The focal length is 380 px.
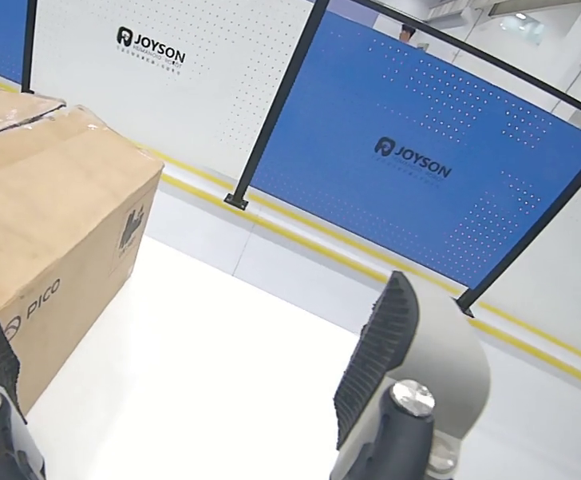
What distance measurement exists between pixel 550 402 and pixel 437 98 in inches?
61.07

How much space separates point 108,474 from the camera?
29.6 cm

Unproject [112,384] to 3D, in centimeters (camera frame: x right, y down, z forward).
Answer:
(-18.0, 15.4, 36.2)

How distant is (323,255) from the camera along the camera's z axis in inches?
88.55

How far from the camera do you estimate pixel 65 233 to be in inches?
10.21

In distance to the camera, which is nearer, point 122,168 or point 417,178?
point 122,168

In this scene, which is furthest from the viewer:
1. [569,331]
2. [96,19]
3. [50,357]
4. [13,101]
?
[569,331]

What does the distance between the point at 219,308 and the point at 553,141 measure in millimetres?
2111

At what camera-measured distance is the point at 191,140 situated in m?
2.223

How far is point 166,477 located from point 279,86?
2011mm

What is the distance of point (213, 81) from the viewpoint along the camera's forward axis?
2.077m

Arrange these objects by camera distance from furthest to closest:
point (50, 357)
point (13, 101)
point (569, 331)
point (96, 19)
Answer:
1. point (569, 331)
2. point (96, 19)
3. point (13, 101)
4. point (50, 357)

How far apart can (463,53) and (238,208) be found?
1.345 meters

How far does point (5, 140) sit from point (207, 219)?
5.613 feet

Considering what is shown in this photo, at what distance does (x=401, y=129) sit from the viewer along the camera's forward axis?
83.55 inches

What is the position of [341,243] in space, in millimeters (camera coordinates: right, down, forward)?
(306, 65, 2478)

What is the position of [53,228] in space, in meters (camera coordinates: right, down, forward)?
(-0.172, -0.006, 0.256)

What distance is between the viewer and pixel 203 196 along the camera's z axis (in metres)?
2.202

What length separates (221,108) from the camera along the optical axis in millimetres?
2138

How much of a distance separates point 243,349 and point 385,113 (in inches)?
73.00

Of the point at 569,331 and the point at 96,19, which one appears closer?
the point at 96,19

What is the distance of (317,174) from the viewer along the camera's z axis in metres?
2.262
